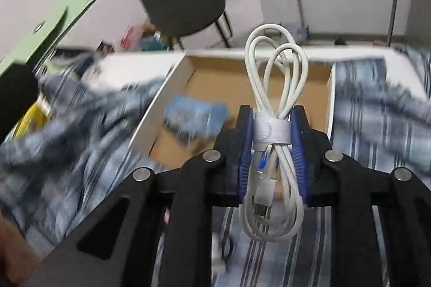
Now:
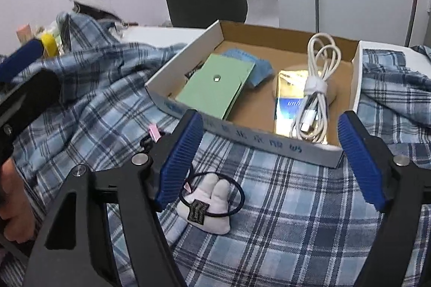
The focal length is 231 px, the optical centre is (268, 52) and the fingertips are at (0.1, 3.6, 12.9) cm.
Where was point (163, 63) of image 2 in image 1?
[141, 113]
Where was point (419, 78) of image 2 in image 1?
[398, 99]
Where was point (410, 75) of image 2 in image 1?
[390, 97]
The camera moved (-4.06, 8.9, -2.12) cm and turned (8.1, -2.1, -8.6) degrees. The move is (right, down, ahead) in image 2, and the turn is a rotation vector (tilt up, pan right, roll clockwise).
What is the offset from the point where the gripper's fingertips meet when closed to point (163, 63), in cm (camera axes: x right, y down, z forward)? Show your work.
In image 1: (141, 113)
Lens distortion: large, but it mostly cancels out here
With the camera's turn undone = (141, 113) rotated by (-8.1, 2.1, 8.6) degrees = (136, 128)
Parallax in y = 128 − 63 = 65 px
Pixels from centre = 128 − 52 = 76 px
Depth = (focal length × move down − pixels from centre × move ahead) ÷ parallax = (231 × 8.9 − 76 × (-2.12)) ÷ 65 = (2055.9 − (-161.12)) ÷ 65 = 2217.02 ÷ 65 = 34.1 cm
Right of the camera ≈ -16.8 cm
Down from the camera ≈ 1.7 cm
Offset = (right, down, depth) − fingertips = (-16.8, 1.7, 34.1) − (0.1, 3.6, 12.9) = (-16.9, -1.9, 21.2) cm
Between the fingers? no
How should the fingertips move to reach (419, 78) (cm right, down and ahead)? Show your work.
In image 1: (398, 99)
Lens distortion: too large to triangulate
Depth by eye ≈ 25.2 cm
Right of the camera ≈ 19.7 cm
Down from the camera ≈ 3.3 cm
Offset = (right, down, depth) − fingertips = (19.7, 3.3, 25.2) − (0.1, 3.6, 12.9) = (19.6, -0.3, 12.3) cm
Between the fingers? no
